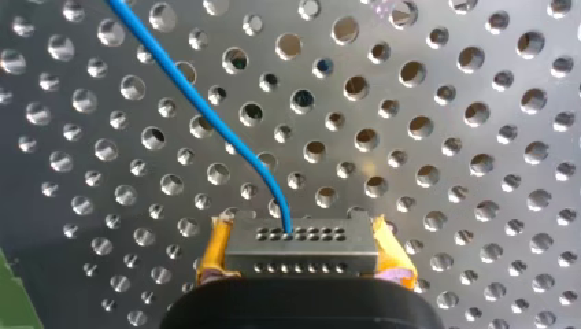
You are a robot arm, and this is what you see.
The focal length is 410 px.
1. Does the perforated metal table at (466, 124) or point (117, 302) sit farther from the camera?
point (117, 302)
2. How distant is the perforated metal table at (466, 124) from point (258, 285)? (Unit: cm) Just the number.
10.9
3. How far into the scene is point (525, 233), counting from the camera? (Unit: cm) Just the number.
16.9
4. In terms of depth, which comes first from the camera: point (258, 285) or point (466, 302)?
point (258, 285)
5. How far is point (50, 172) from me, looking through this camera? (Unit: cm) Just the number.
16.9
6. Compute the norm of the vector from point (466, 302) to point (50, 172). (Unit: cm) Just the number.
18.5
